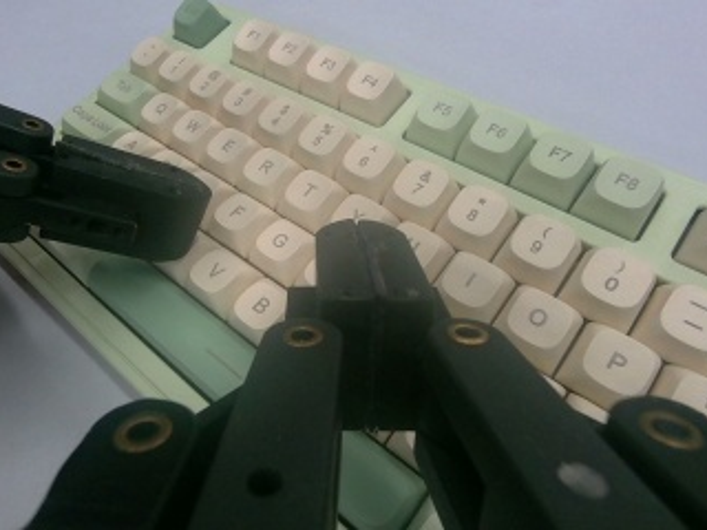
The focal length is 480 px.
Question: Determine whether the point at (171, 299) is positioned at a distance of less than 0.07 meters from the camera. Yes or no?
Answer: No.

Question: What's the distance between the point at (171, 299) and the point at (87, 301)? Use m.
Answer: Close to 0.031 meters.

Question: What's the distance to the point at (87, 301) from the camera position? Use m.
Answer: The point at (87, 301) sits about 0.145 meters away.

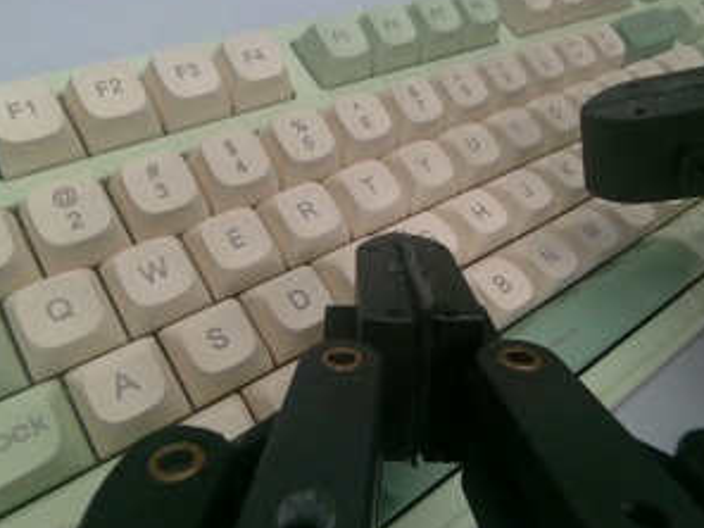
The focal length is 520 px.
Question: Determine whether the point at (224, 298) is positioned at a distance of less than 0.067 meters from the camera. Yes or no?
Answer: No.

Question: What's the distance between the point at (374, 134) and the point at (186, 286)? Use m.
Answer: Close to 0.064 meters.

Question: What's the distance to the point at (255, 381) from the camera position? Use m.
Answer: The point at (255, 381) sits about 0.104 meters away.

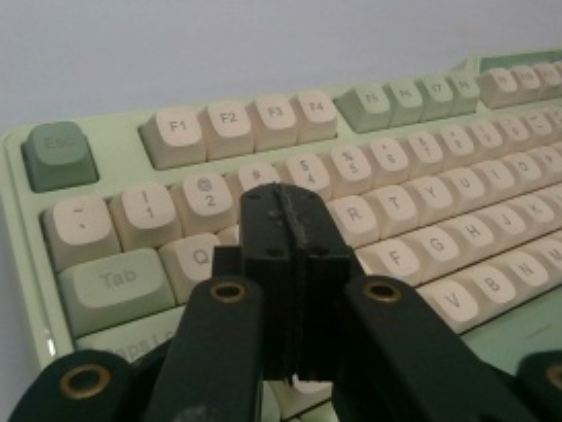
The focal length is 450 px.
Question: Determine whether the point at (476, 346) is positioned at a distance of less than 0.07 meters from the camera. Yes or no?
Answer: No.

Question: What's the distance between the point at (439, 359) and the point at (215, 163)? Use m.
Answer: Close to 0.107 meters.

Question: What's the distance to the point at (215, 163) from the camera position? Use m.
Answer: The point at (215, 163) sits about 0.151 meters away.

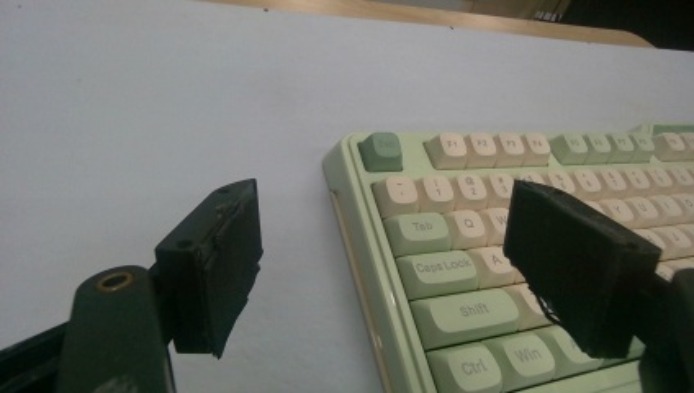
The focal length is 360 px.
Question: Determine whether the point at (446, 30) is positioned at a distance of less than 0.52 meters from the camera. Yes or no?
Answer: Yes.

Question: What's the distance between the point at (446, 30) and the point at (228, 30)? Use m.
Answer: Close to 0.224 meters.

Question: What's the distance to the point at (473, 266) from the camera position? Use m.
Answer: The point at (473, 266) sits about 0.146 meters away.

